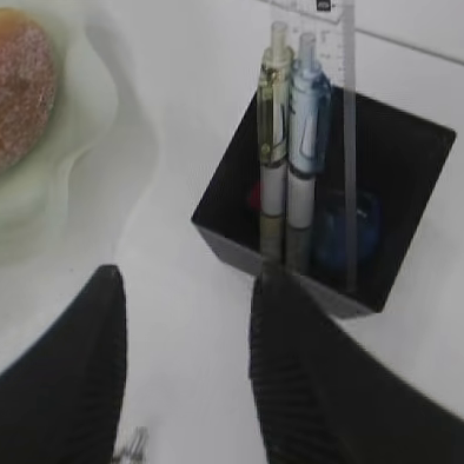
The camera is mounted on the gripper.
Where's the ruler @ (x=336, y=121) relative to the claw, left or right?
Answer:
right
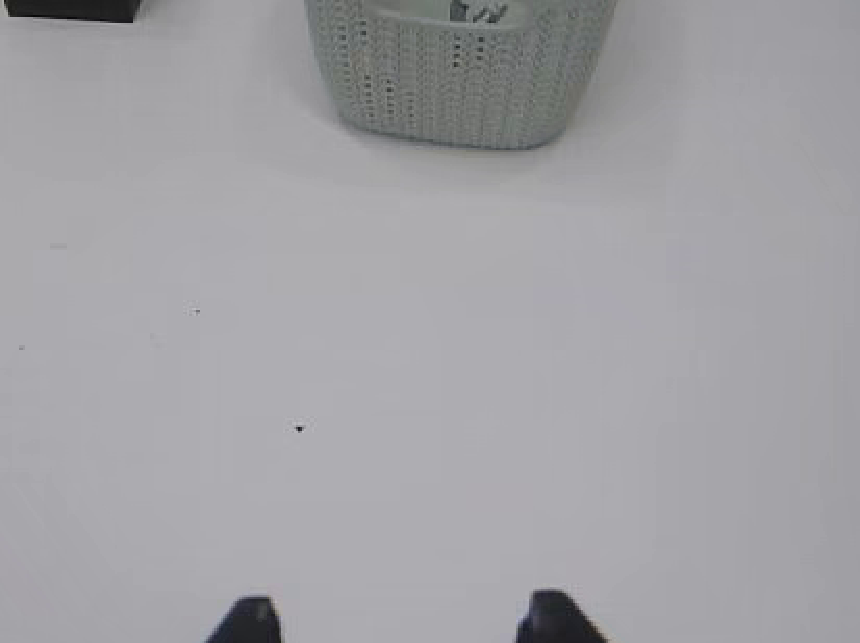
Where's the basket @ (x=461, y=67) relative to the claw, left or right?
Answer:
right
